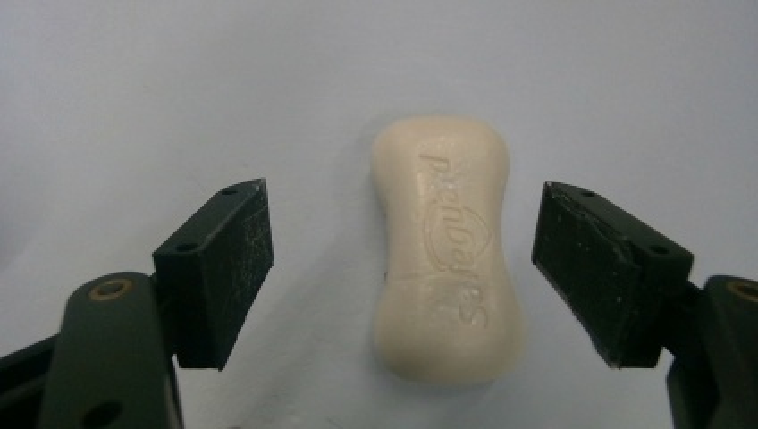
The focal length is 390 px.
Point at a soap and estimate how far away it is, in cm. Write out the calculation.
Position in the image: (449, 320)
Opposite edges: (446, 116), (449, 383)
Size in the image = sqrt((449 - 446)**2 + (383 - 116)**2) = 267 px
True size ~ 8.9 cm
Distance = focal length * true size / size in the image = 390 * 8.9 / 267 = 13.0 cm
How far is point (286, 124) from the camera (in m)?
0.163
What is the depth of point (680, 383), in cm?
6.8
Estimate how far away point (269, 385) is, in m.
0.141
